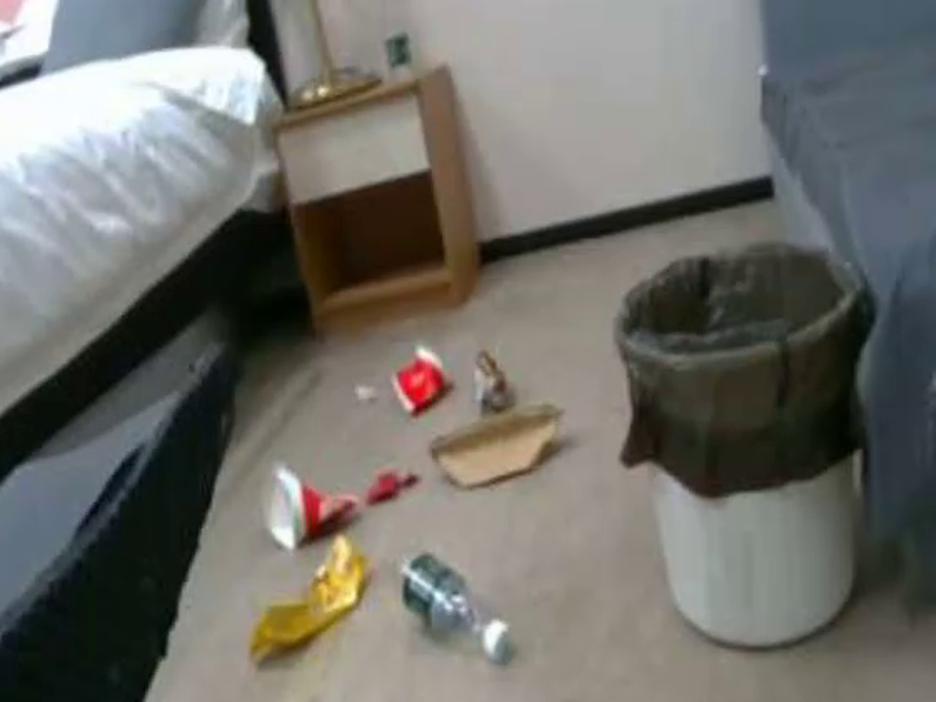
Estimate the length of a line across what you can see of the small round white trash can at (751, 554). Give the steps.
True span ≈ 19.2 cm
Edges: (664, 557), (855, 551)
Span in pixels = √((855 − 664)² + (557 − 551)²) = 191 px
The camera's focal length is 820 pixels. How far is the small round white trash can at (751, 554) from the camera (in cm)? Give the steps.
Distance = focal length × true span ÷ span in pixels = 820 × 19.2 ÷ 191 = 82.4 cm
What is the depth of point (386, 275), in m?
2.176
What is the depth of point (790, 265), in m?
0.895
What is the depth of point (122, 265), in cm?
141.6
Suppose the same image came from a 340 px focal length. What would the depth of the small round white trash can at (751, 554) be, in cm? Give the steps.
Distance = focal length × true span ÷ span in pixels = 340 × 19.2 ÷ 191 = 34.2 cm
